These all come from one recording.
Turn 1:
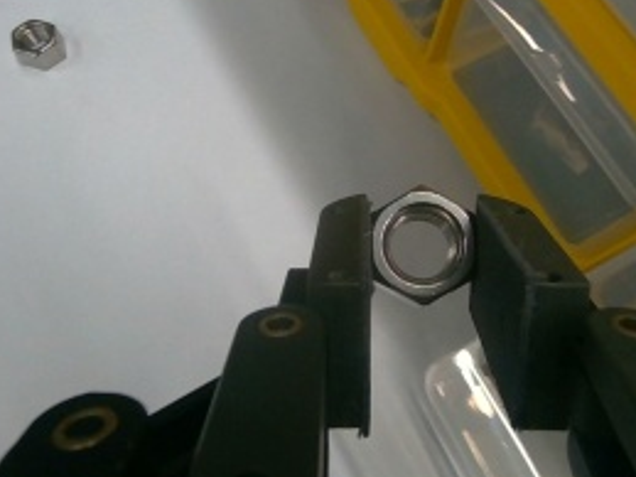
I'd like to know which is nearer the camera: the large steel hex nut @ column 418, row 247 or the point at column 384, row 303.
the large steel hex nut @ column 418, row 247
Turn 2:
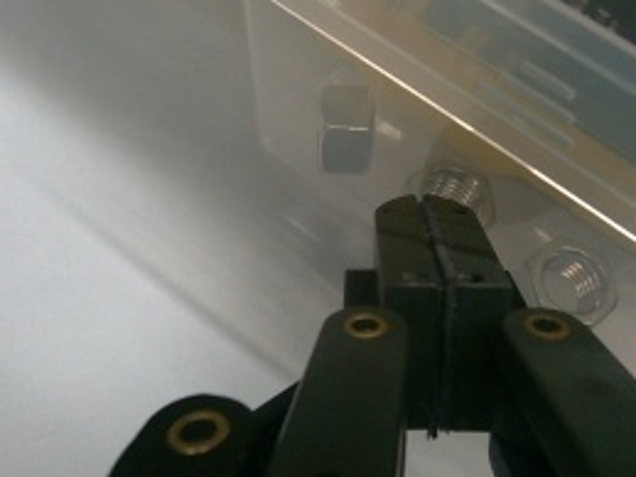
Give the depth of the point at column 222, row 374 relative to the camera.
142 mm
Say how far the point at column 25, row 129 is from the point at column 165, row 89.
43 mm
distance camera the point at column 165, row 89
179 mm
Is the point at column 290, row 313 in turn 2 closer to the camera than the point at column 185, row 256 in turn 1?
yes
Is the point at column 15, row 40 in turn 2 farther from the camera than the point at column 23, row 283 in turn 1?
no
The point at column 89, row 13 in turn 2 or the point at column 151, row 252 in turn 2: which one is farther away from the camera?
the point at column 89, row 13 in turn 2
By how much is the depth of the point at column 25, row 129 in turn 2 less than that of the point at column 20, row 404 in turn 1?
61 mm
